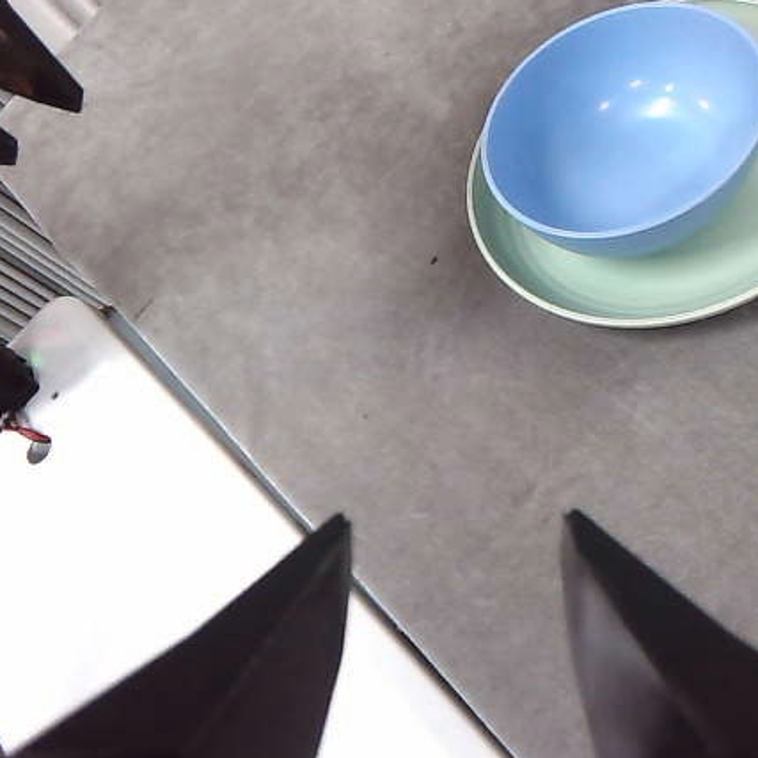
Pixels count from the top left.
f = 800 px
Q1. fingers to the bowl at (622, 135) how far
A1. ~0.348 m.

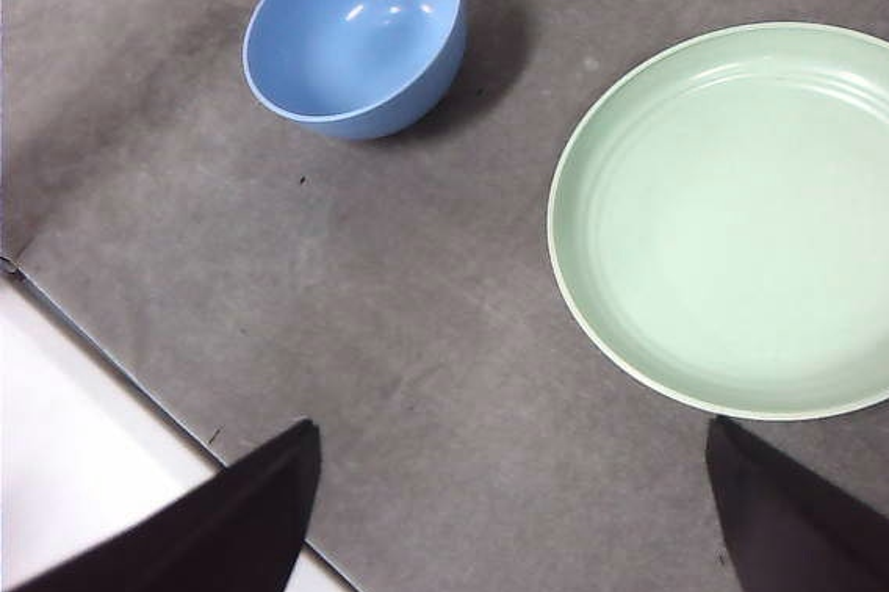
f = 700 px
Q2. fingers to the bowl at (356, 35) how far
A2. ~0.388 m.

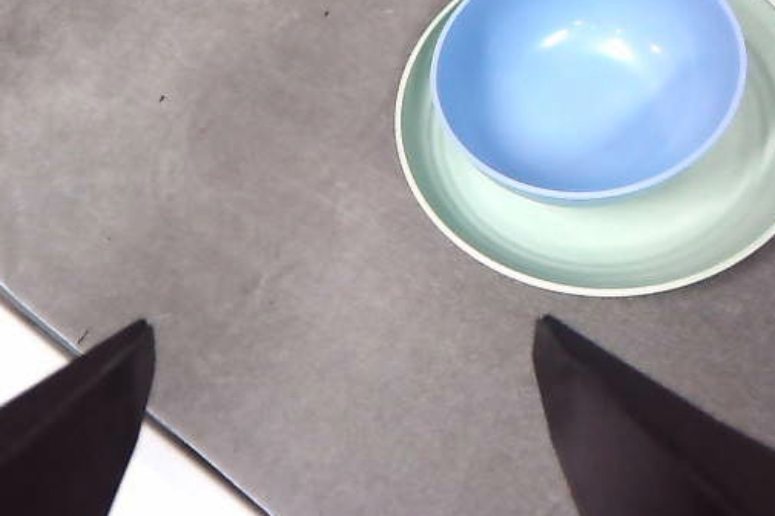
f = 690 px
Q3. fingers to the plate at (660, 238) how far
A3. ~0.251 m.

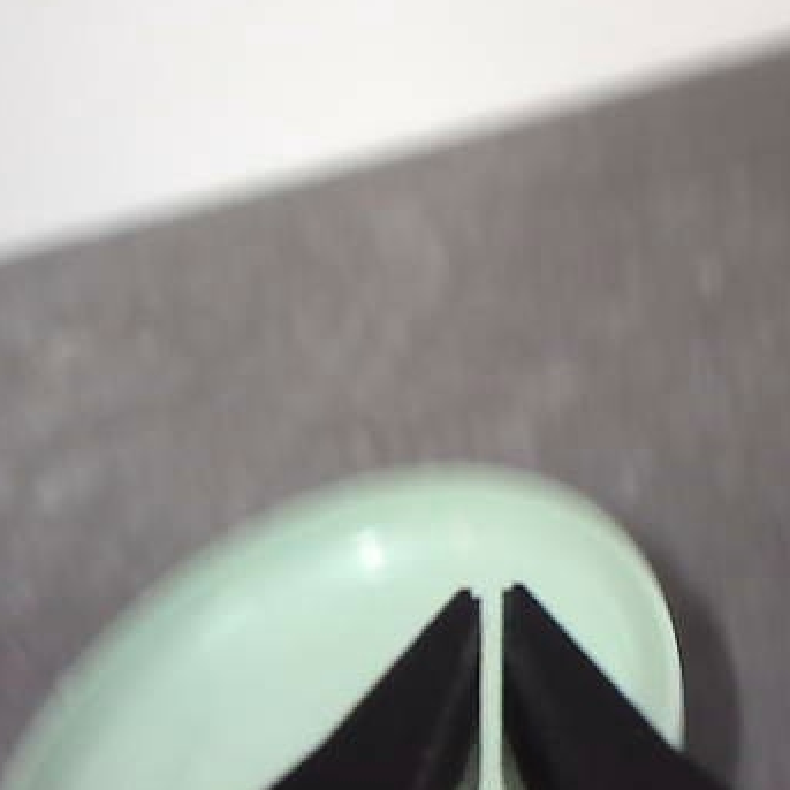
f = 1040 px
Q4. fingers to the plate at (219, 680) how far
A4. ~0.243 m.

